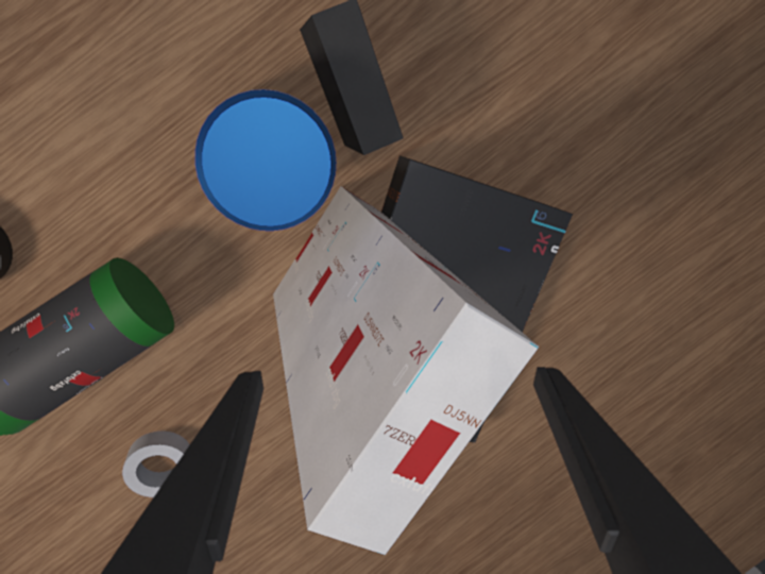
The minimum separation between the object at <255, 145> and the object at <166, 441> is 8.3 inches.
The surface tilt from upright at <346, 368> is 0°.
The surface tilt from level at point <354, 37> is 0°.
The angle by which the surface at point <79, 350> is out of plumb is 90°.
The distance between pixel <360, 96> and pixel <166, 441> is 12.2 inches.
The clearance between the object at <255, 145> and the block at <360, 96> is 0.7 inches.
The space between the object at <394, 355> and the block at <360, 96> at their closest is 1.2 inches.
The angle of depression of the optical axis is 65°.
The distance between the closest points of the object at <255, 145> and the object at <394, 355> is 1.1 inches.
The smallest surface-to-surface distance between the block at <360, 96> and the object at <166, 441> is 10.8 inches.
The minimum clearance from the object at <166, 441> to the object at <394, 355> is 5.8 inches.
